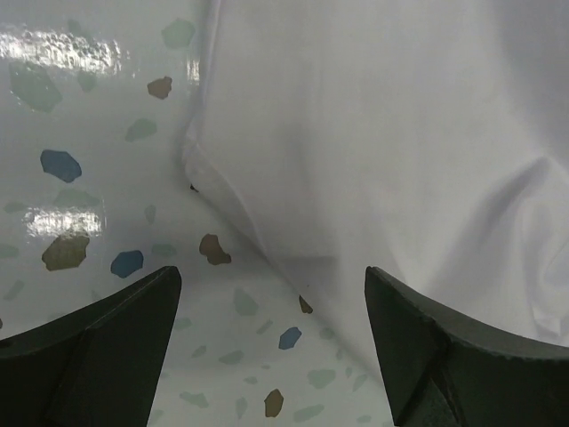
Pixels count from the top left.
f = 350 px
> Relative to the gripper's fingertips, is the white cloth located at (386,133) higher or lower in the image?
higher
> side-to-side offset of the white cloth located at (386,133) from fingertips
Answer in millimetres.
right 61
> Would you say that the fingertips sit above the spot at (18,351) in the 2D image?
yes
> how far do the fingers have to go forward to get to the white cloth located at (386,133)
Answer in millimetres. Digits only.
79
